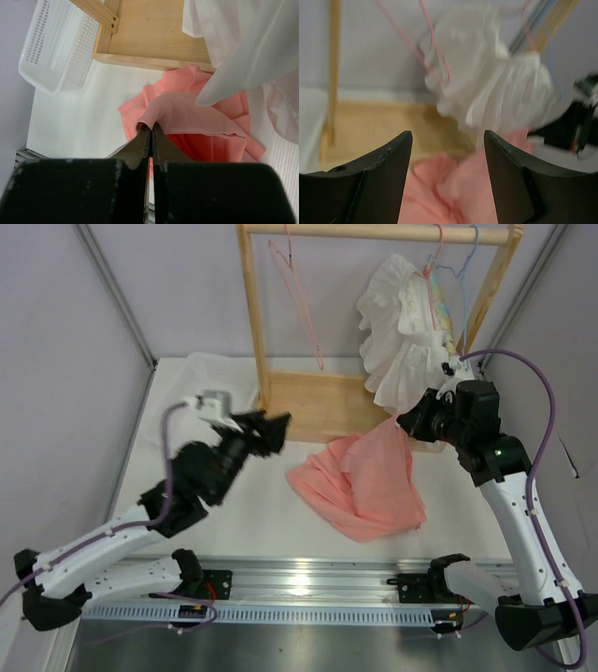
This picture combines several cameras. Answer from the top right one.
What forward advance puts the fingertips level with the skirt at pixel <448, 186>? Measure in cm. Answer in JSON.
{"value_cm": 6.5}

